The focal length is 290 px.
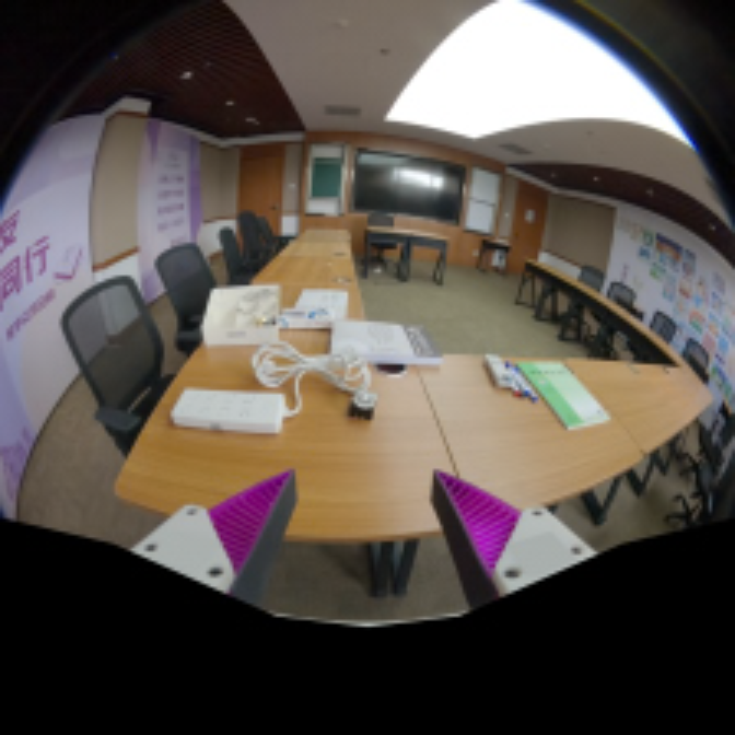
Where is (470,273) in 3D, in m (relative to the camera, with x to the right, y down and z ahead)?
(2.066, -1.858, 5.314)

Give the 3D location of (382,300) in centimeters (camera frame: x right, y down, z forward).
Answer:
(16.7, -77.5, 330.6)

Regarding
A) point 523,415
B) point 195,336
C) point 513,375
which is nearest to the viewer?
point 523,415

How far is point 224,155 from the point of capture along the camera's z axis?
3893mm

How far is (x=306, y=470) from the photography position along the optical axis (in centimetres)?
42.0

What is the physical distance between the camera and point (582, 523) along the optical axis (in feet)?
3.29

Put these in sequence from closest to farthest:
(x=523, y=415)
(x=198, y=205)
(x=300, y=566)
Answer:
(x=523, y=415), (x=300, y=566), (x=198, y=205)

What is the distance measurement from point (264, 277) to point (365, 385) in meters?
0.96

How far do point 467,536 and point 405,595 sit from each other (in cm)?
105.3

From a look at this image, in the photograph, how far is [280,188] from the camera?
4.61 meters

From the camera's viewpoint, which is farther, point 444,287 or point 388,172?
point 388,172

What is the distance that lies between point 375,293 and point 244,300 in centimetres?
283.7

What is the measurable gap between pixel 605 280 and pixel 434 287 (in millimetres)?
2966

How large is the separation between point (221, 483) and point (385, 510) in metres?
0.25

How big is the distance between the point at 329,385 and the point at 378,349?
16.8cm

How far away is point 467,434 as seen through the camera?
0.52 metres

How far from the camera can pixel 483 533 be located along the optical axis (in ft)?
0.28

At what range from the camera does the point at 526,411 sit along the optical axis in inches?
23.25

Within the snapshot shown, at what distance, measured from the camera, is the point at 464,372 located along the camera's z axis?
709mm

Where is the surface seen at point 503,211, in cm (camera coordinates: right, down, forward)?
(306.4, -349.7, 526.3)

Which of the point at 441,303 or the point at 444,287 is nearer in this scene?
the point at 441,303

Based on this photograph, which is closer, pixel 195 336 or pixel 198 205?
pixel 195 336

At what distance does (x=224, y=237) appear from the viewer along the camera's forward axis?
1717 mm
